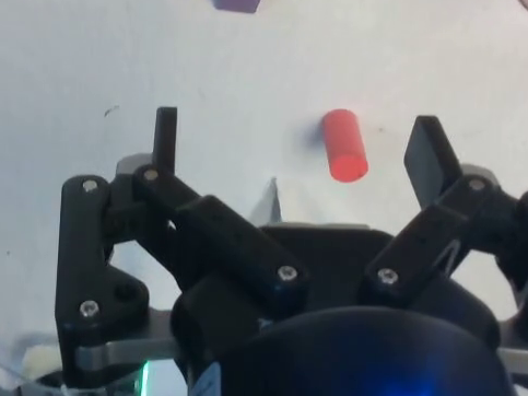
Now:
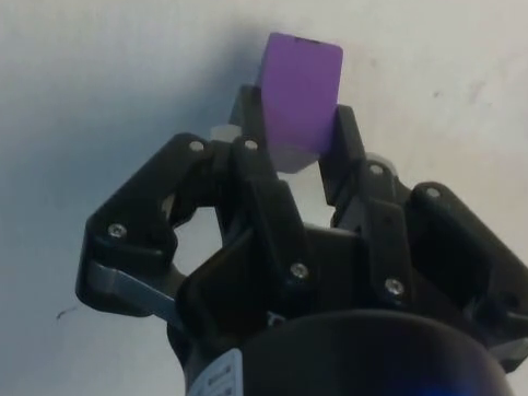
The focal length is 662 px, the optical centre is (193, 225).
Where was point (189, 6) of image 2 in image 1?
out of view
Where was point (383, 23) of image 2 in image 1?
out of view
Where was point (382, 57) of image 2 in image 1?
out of view
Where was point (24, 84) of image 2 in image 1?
out of view
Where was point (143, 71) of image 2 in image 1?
out of view
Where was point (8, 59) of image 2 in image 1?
out of view
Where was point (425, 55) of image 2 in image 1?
out of view
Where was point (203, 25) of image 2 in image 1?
out of view
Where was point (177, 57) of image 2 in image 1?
out of view
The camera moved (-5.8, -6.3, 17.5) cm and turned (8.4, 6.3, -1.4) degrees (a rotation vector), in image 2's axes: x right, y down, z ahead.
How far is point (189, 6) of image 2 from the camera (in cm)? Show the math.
Same point in image 1: out of view, so can't triangulate
Depth by eye: about 26.9 cm
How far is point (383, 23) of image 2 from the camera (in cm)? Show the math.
Same point in image 1: out of view, so can't triangulate
Depth by eye: about 27.6 cm
